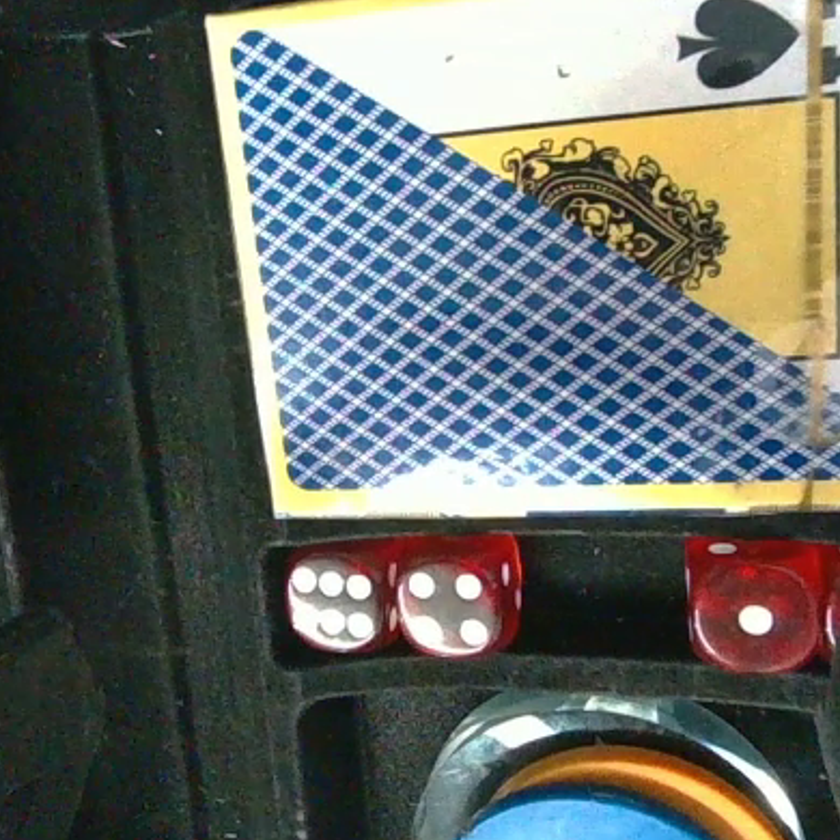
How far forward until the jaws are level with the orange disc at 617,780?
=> The along-axis distance from the fingertips to the orange disc at 617,780 works out to 0.01 metres.
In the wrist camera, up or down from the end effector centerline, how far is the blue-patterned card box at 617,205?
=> In the wrist view, the vertical jog that puts the tool tip in line with the blue-patterned card box at 617,205 is 0.05 metres up.
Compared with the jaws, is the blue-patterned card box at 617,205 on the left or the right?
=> The blue-patterned card box at 617,205 lies to the gripper's right.
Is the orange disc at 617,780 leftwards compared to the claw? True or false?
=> False
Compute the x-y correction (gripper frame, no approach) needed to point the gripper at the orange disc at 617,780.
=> The alignment correction needed for the orange disc at 617,780 in the gripper's own frame is 0.02 metres right and 0.03 metres down.
